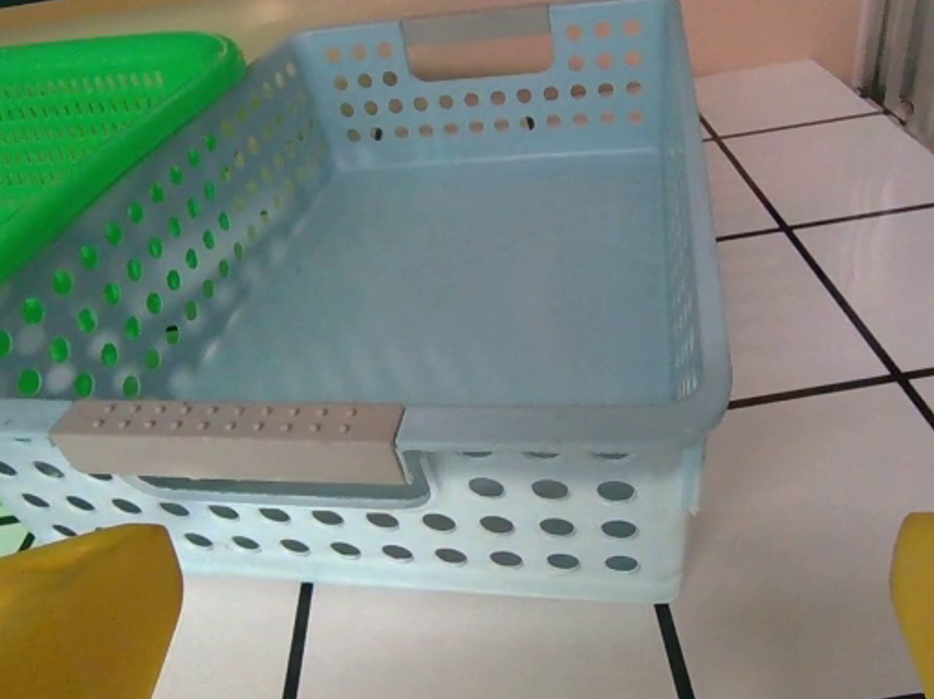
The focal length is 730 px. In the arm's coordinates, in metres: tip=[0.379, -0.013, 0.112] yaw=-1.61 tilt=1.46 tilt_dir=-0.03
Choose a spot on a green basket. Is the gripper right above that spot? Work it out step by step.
Green basket: pixel (35, 127)
Going straight down, the gripper lands: below the image
Error right in the image ≈ -0.272 m
Error up in the image ≈ 0.325 m
Image right, in the arm's axes = (cos(yaw), sin(yaw)) = (cos(-1.61), sin(-1.61)) = (-0.039, -0.999)
Image up, in the arm's axes = (-sin(yaw), cos(yaw)) = (0.999, -0.039)
Move = error right × image right + error up × image up = -0.272 × (-0.039, -0.999) + 0.325 × (0.999, -0.039) = (0.335, 0.259) m
New position = tip + move = (0.379, -0.013) + (0.335, 0.259) = (0.714, 0.246) m
Distance to move = √(0.335² + 0.259²) = 0.423 m
Lined up (within 0.02 m)? 0.423 ≥ 0.02, so no
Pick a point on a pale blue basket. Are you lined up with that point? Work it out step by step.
Pale blue basket: pixel (480, 255)
Going straight down, the gripper lands: below the image
Error right in the image ≈ -0.029 m
Error up in the image ≈ 0.230 m
Image right, in the arm's axes = (cos(yaw), sin(yaw)) = (cos(-1.61), sin(-1.61)) = (-0.039, -0.999)
Image up, in the arm's axes = (-sin(yaw), cos(yaw)) = (0.999, -0.039)
Move = error right × image right + error up × image up = -0.029 × (-0.039, -0.999) + 0.230 × (0.999, -0.039) = (0.231, 0.020) m
New position = tip + move = (0.379, -0.013) + (0.231, 0.020) = (0.610, 0.007) m
Distance to move = √(0.231² + 0.020²) = 0.232 m
Lined up (within 0.02 m)? 0.232 ≥ 0.02, so no
